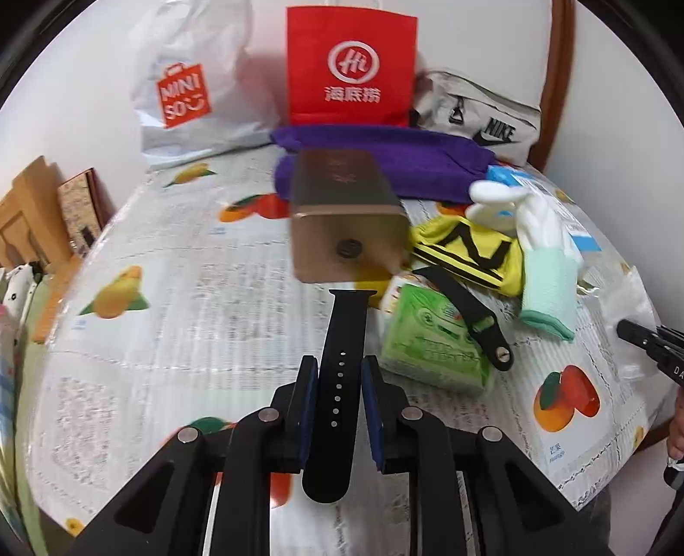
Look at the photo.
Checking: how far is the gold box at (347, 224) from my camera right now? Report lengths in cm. 17 cm, roughly.
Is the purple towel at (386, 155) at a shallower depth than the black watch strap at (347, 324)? No.
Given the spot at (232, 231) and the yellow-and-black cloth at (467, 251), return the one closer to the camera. The yellow-and-black cloth at (467, 251) is closer.
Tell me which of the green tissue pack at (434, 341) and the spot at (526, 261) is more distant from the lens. The spot at (526, 261) sits farther back.
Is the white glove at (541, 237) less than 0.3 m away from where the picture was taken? Yes.
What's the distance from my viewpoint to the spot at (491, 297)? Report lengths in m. The depth is 0.20 m.
